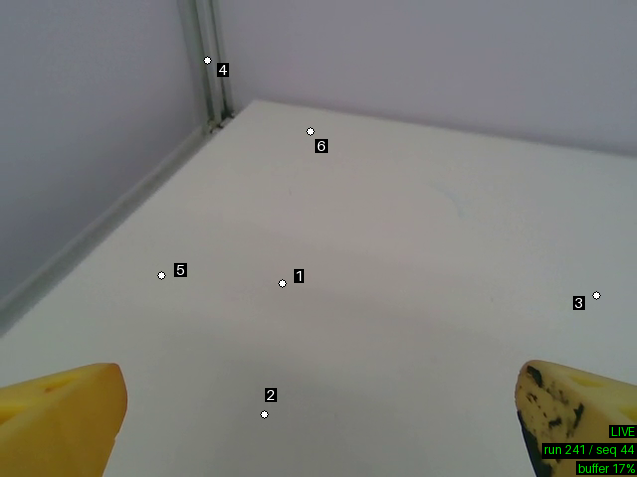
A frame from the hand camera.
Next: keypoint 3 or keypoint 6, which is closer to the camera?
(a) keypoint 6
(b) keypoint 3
(b)
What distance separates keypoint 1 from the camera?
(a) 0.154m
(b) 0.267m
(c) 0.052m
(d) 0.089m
(b)
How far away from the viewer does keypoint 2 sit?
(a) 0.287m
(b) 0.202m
(b)
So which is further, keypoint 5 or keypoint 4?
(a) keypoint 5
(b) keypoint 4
(b)
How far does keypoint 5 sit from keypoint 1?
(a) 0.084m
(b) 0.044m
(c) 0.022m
(a)
